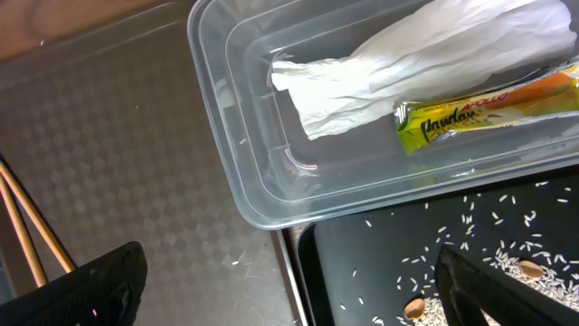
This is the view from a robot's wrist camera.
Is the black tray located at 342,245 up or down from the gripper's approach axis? You'd move down.
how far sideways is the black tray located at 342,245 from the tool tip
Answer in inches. Best guess: 1.9 inches to the right.
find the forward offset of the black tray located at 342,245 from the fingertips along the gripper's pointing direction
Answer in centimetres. Estimated 13.6 centimetres.
